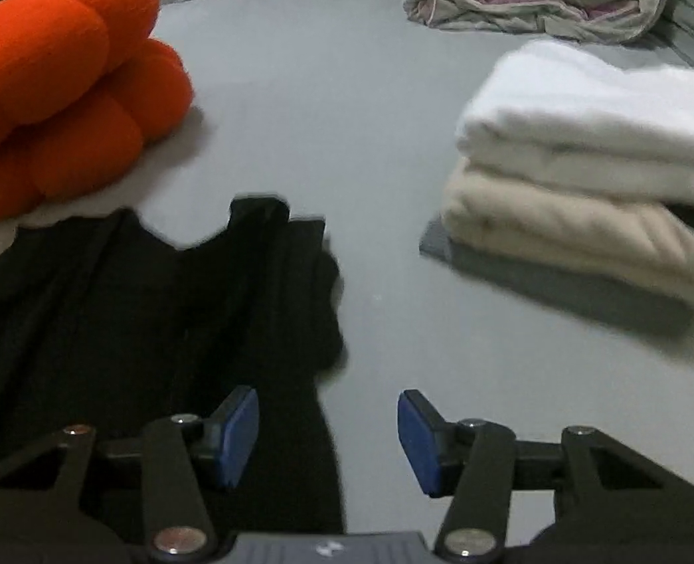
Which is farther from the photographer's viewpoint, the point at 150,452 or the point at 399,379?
the point at 399,379

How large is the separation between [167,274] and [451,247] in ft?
0.625

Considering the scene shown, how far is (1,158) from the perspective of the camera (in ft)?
1.232

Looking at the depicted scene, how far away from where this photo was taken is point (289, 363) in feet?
0.853

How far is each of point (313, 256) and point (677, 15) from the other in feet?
2.637

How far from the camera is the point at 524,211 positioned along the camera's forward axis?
26.2 cm

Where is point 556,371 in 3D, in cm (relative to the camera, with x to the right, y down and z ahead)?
(11.7, 4.9, 25.6)

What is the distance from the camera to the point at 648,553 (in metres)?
0.048

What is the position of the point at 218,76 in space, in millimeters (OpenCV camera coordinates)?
(-179, -290, 636)

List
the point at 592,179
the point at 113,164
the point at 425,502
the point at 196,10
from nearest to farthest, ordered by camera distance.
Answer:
the point at 425,502, the point at 592,179, the point at 113,164, the point at 196,10

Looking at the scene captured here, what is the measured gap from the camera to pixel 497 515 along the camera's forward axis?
0.204 ft

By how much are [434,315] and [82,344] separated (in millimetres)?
222

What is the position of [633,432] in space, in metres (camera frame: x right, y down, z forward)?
(0.151, 0.079, 0.220)

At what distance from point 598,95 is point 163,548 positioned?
0.916 feet

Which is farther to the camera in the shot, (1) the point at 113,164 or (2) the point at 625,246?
(1) the point at 113,164

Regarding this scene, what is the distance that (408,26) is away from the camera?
752mm

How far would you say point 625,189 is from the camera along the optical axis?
0.760 ft

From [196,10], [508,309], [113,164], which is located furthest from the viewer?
[196,10]

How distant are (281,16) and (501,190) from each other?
0.805m

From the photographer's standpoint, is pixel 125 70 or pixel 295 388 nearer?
pixel 295 388

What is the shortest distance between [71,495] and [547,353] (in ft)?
0.841

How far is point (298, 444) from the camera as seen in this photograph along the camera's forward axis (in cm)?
22.6

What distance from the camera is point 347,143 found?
45.2 centimetres
